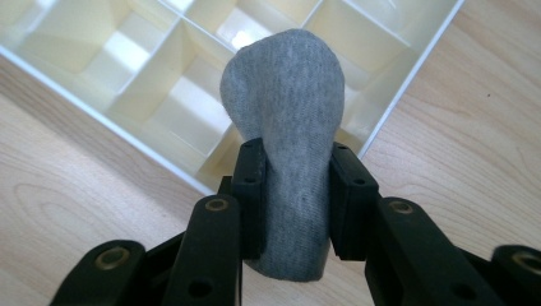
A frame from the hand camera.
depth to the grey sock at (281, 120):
8 cm
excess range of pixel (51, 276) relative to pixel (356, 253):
10 cm
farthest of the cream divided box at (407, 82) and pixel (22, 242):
Pixel (22, 242)
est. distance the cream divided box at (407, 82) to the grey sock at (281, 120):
8 cm
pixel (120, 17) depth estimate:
19 cm
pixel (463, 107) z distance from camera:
21 cm
